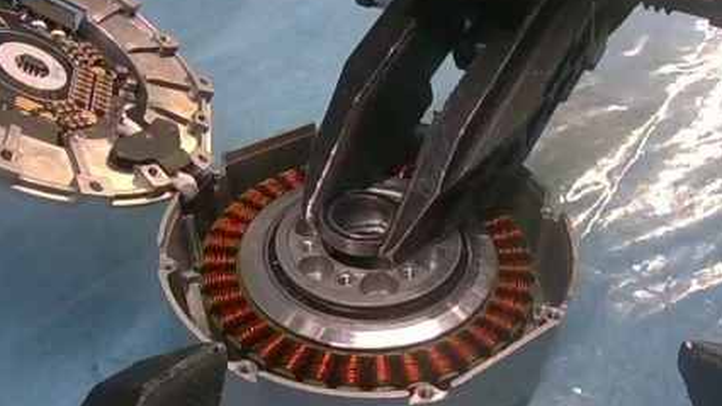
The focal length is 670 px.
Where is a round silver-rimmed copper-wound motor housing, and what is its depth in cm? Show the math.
Position in the image: (364, 360)
Edges: (160, 265), (552, 340)
Size in pixels = sqrt((552 - 160)^2 + (340 - 265)^2) = 399 px
Actual size: about 8.5 cm
Depth = focal length * actual size / size in pixels = 670 * 8.5 / 399 = 14.3 cm
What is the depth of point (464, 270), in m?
0.151
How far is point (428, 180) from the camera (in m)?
0.143
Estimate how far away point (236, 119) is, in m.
0.243
